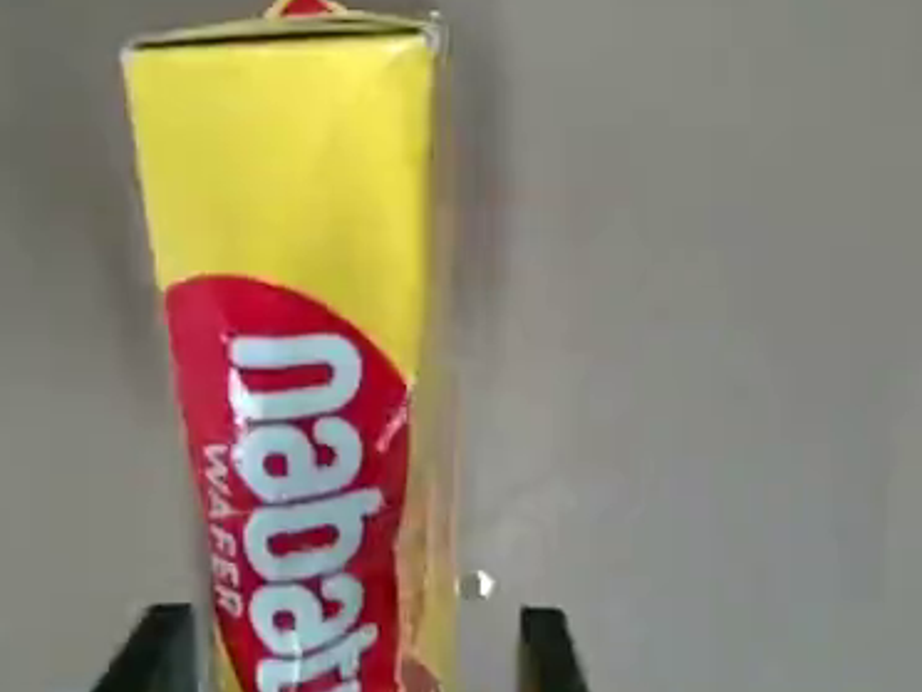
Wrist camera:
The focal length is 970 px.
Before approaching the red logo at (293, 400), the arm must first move 0.2 in to the left and 1.9 in up.
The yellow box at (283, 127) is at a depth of 4.2 in.
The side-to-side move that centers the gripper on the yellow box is 0.2 in to the left.
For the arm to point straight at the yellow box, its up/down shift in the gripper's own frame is 3.1 in up.
